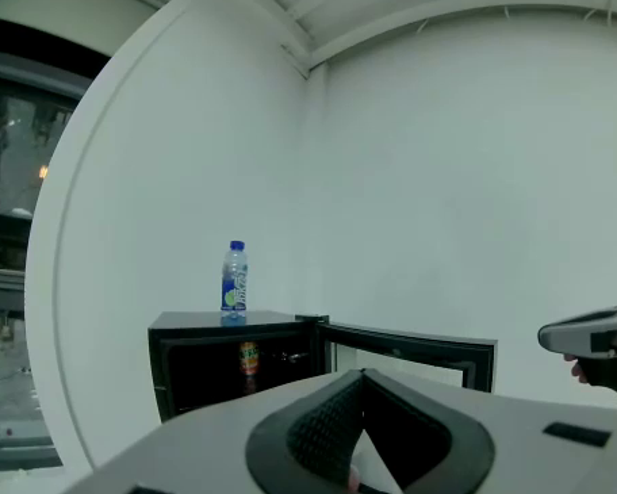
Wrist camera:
Please report the distance between the lens and the fridge at (240, 357). Measure in centimeters. Format: JSON
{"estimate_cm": 54.4}

Range to the point at (413, 360), in centimeters? Format: JSON
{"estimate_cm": 25.4}

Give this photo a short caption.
Gripper facing a mini fridge

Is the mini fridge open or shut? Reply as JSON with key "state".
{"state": "open"}

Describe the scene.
A small black fridge stands in the corner of a white-walled room, with a blue-capped plastic bottle on top and a colorful can inside. Parts of a gripper show in the foreground, and another device is at the right edge. Glass panes with dark frames are visible on the left.

